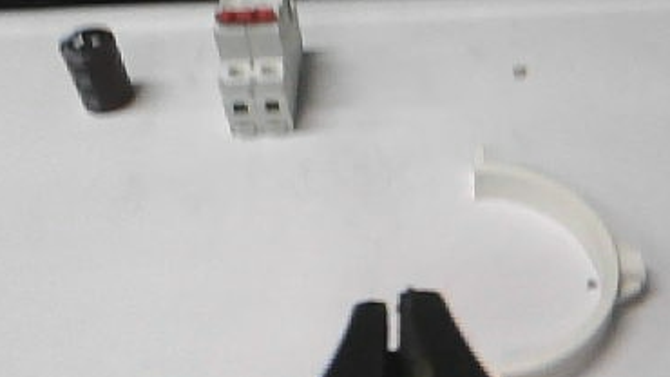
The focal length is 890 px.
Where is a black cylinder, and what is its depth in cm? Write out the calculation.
Location: (93, 57)
Endpoints: (81, 29), (113, 109)
Size in pixels = √((113 − 81)² + (109 − 29)²) = 86 px
Real size ≈ 4.9 cm
Depth = focal length × real size ÷ size in pixels = 890 × 4.9 ÷ 86 = 50.7 cm
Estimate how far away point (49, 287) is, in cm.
43.0
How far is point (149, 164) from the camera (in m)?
0.488
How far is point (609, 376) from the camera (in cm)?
37.6
